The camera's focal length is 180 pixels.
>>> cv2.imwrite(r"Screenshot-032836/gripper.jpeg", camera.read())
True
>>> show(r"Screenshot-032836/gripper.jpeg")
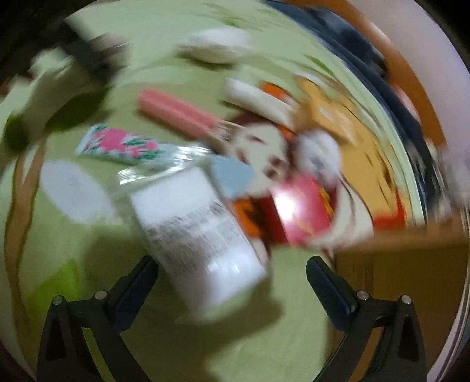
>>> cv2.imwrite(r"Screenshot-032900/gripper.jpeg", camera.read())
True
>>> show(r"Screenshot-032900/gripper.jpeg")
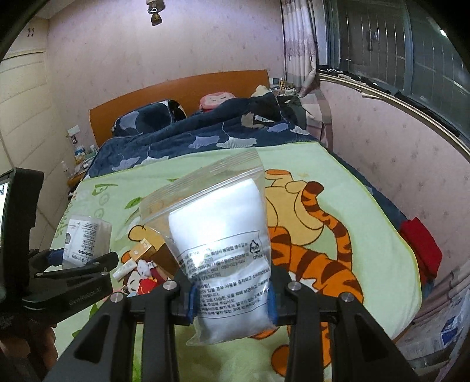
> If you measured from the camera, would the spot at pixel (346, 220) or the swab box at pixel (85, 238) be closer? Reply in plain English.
Looks like the swab box at pixel (85, 238).
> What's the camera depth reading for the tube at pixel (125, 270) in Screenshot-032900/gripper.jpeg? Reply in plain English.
Roughly 497 mm.
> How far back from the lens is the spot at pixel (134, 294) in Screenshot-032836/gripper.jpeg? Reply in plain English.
Its depth is about 78 mm.
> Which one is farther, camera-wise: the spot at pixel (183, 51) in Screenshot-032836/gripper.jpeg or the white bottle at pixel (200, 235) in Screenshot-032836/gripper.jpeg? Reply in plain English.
Probably the spot at pixel (183, 51) in Screenshot-032836/gripper.jpeg.
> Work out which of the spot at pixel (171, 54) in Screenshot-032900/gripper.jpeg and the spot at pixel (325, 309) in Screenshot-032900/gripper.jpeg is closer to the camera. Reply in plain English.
The spot at pixel (325, 309) in Screenshot-032900/gripper.jpeg sits closer.
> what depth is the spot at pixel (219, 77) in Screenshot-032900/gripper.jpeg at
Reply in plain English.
About 1453 mm from the camera.
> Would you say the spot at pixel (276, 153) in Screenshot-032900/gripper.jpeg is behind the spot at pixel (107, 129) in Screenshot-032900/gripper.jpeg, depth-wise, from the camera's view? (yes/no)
No.
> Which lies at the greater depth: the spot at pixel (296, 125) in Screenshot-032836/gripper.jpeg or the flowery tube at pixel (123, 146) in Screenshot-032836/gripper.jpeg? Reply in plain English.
The spot at pixel (296, 125) in Screenshot-032836/gripper.jpeg sits farther back.
